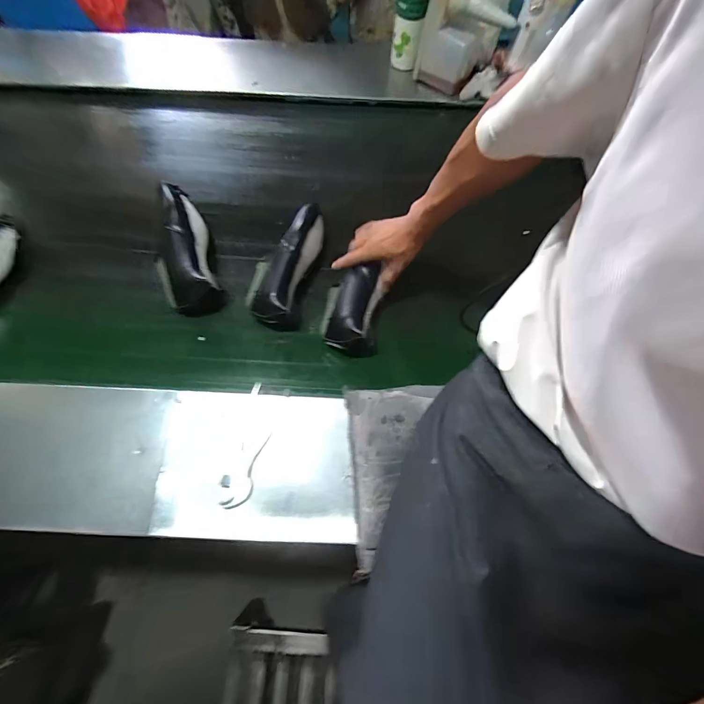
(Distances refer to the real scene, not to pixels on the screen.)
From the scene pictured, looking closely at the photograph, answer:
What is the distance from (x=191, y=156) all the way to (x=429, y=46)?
1.994 feet

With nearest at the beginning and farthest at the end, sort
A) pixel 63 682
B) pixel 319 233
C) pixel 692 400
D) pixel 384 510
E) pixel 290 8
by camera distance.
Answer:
pixel 692 400 → pixel 384 510 → pixel 319 233 → pixel 63 682 → pixel 290 8

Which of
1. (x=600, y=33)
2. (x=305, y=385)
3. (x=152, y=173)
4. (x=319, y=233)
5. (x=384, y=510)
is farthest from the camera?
(x=152, y=173)

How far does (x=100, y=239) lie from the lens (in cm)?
74.6

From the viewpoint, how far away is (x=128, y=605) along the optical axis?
105.4cm

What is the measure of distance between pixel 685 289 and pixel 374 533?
1.481 feet

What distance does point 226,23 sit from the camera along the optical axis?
3.802 feet

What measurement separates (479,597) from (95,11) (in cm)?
250.6

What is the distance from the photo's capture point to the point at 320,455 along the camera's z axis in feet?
1.915

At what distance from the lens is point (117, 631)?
1.016 m

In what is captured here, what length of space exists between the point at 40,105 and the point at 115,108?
18.6 cm

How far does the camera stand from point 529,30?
2.797ft

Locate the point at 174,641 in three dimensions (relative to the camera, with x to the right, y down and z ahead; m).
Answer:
(-0.486, 0.793, 1.011)

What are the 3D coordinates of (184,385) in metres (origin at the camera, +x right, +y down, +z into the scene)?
(-0.298, 0.060, 0.655)

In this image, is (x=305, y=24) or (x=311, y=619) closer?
(x=311, y=619)

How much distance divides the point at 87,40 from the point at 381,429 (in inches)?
50.08

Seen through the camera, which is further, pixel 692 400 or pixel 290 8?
pixel 290 8

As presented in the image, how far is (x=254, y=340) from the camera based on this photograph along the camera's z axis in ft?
2.279

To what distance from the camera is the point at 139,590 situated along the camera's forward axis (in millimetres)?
1084

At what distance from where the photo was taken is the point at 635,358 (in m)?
0.232

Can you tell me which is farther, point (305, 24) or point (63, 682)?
point (305, 24)

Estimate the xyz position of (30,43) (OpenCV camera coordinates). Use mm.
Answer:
(-867, -832, 995)

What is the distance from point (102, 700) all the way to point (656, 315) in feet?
5.058
